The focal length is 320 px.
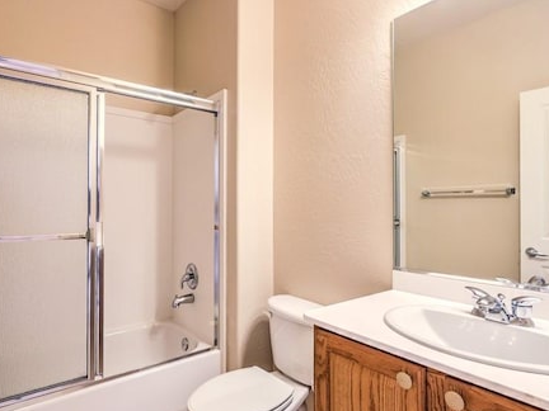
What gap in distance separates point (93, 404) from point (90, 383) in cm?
9

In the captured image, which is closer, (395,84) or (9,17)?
(395,84)

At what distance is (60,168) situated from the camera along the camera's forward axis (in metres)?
1.52

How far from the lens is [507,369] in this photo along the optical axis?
2.36 feet

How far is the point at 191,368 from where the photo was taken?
1694 mm

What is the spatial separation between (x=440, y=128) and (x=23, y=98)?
178 centimetres

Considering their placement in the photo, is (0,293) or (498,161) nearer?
(498,161)

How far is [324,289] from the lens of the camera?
1.63 m

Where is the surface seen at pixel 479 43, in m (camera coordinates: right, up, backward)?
(0.70, 0.56, -1.19)

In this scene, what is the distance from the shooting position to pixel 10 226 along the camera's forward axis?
4.55ft

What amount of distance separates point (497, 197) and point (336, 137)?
2.28ft

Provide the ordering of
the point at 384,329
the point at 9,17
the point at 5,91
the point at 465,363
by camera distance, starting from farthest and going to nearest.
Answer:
the point at 9,17
the point at 5,91
the point at 384,329
the point at 465,363

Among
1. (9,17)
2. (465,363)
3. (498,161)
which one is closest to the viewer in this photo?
(465,363)

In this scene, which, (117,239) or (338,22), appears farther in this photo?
(117,239)

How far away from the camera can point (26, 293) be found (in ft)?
4.71

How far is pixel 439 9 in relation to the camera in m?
1.27

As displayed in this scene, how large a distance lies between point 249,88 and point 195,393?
60.7 inches

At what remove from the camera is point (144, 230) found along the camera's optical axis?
2255 mm

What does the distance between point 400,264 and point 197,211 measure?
1264 mm

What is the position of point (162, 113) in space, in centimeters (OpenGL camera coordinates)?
(-85, 69, -236)

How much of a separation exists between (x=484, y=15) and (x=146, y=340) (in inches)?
97.1

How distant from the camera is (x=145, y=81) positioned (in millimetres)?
2298

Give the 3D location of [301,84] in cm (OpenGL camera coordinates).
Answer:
(14, 65, -175)
